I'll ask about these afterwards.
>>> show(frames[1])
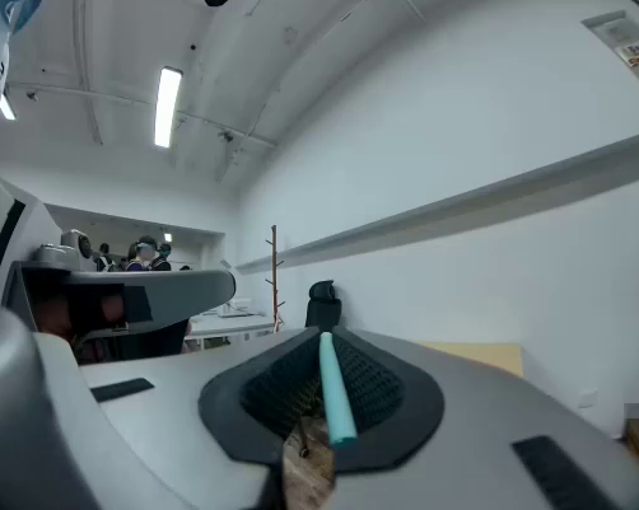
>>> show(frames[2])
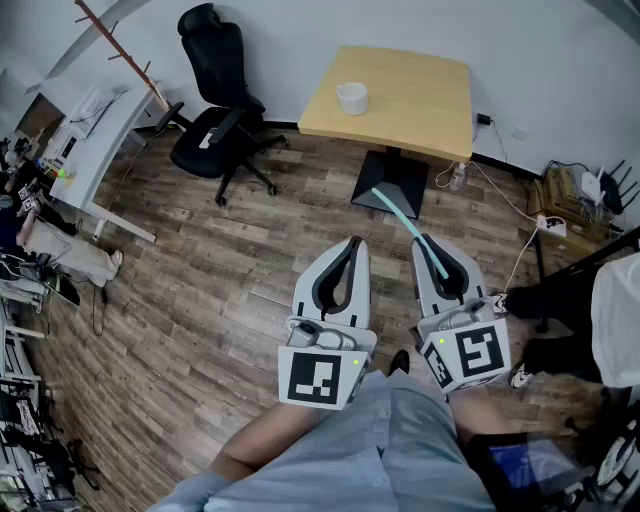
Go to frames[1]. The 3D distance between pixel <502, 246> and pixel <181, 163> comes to 4.3 m.
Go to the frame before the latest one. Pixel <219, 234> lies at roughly 3.8 m from the camera.
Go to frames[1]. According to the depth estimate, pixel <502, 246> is 0.7 m from the camera.
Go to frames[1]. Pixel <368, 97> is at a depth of 1.2 m.
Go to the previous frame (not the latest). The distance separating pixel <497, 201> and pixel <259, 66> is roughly 2.4 m.
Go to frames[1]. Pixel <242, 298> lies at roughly 2.4 m from the camera.
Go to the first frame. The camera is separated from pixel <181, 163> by 2.8 m.
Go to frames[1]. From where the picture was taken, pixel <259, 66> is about 1.4 m away.
